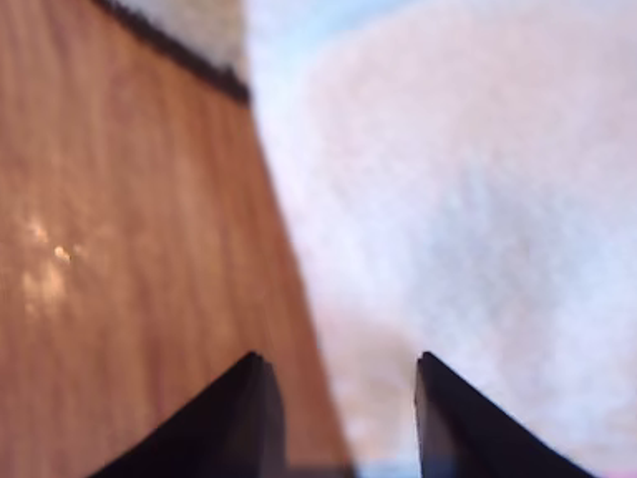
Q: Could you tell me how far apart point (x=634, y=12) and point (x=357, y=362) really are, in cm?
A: Around 9.4 cm, point to point.
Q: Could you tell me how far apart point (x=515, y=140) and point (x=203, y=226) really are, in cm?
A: Around 6.3 cm, point to point.
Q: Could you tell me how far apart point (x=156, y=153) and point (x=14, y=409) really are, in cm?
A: Around 5.2 cm, point to point.
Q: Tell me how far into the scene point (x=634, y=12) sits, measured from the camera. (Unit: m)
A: 0.157 m.
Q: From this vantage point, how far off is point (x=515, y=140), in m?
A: It's about 0.148 m away.
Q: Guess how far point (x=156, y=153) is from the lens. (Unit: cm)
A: 14.4 cm, roughly.
